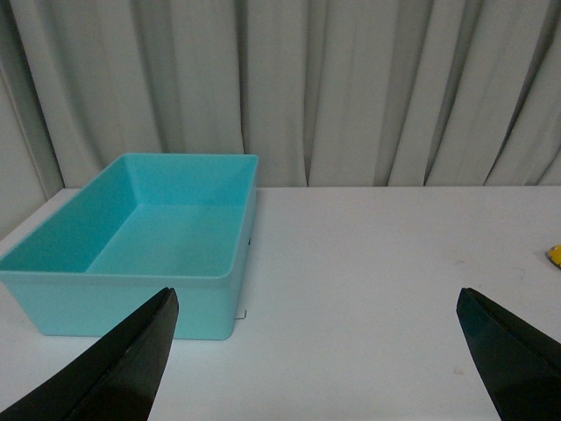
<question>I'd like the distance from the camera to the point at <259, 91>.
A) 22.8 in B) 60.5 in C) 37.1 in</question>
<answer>A</answer>
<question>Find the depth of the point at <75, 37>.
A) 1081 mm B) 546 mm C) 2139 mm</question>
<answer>B</answer>
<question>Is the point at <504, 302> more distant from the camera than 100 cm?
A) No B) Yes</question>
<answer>A</answer>
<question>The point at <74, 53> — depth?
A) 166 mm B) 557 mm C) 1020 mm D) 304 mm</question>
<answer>B</answer>
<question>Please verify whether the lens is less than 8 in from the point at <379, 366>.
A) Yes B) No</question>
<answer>B</answer>
